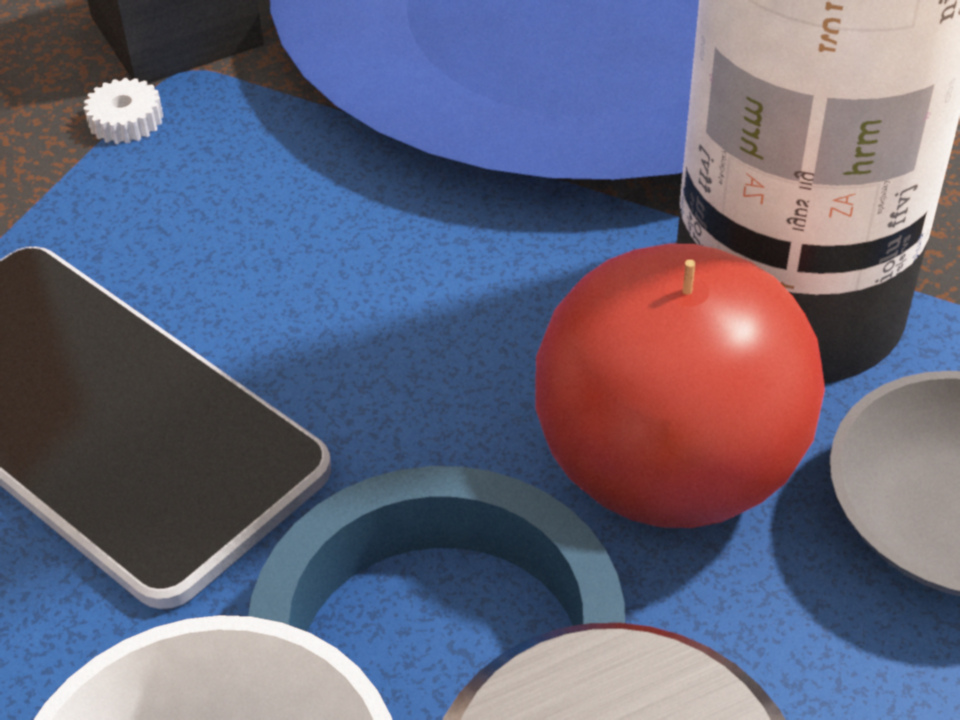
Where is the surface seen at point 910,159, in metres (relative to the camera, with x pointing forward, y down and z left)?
(0.431, -0.054, -0.117)

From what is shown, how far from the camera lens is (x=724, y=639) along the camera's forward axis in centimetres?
43.1

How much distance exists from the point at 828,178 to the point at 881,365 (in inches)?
3.52

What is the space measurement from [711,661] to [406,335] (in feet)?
0.794

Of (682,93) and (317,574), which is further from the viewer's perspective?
(682,93)

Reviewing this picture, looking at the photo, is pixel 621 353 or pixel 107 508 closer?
pixel 621 353

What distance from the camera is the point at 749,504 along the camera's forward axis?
429 millimetres

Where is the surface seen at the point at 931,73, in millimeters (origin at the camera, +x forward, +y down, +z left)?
(410, -74, -116)

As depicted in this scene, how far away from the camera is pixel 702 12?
0.431 m

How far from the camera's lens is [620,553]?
0.451m

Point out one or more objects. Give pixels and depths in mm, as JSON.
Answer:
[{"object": "phone", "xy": [136, 436], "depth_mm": 473}]

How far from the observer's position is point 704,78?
0.439m

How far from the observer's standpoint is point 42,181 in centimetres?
56.6

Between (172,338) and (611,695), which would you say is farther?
(172,338)

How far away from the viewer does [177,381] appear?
0.488 m

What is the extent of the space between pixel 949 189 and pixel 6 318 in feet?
1.053

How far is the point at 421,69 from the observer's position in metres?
0.594

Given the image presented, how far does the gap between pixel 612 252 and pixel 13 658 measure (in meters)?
0.232
